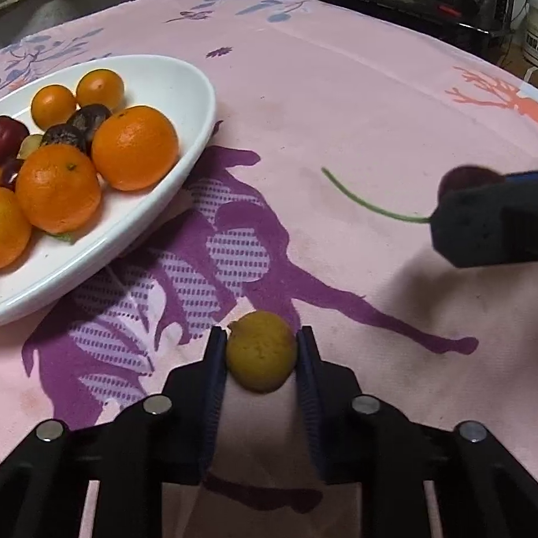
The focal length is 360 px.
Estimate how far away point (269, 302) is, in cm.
14.2
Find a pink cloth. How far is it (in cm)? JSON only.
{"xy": [381, 114], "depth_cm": 22.0}
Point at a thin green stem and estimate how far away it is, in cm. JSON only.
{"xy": [357, 200], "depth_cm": 17.3}
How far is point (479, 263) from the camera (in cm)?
7.3
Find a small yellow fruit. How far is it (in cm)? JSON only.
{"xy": [262, 359], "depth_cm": 10.8}
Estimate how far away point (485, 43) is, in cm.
69.4
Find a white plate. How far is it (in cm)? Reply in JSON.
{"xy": [184, 73], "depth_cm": 21.6}
